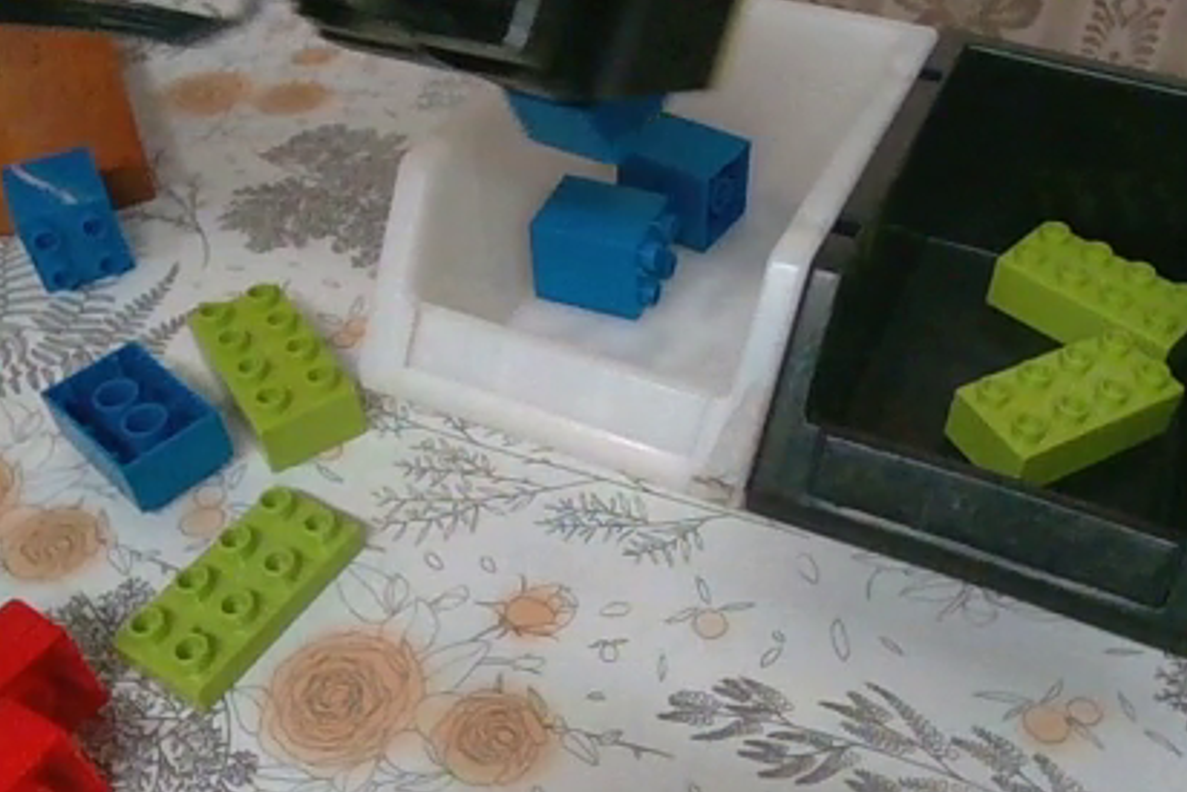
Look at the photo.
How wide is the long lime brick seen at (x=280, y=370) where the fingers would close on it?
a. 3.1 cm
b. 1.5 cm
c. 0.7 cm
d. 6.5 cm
a
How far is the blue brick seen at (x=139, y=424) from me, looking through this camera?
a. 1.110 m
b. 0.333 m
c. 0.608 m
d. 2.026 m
b
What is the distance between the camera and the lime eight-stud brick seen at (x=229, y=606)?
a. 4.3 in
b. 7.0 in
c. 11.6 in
c
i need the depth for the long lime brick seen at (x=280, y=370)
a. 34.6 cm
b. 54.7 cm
a
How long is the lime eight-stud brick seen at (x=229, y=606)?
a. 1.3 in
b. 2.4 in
b
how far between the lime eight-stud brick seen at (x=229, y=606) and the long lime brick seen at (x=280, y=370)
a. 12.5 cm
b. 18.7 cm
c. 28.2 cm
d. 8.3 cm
d
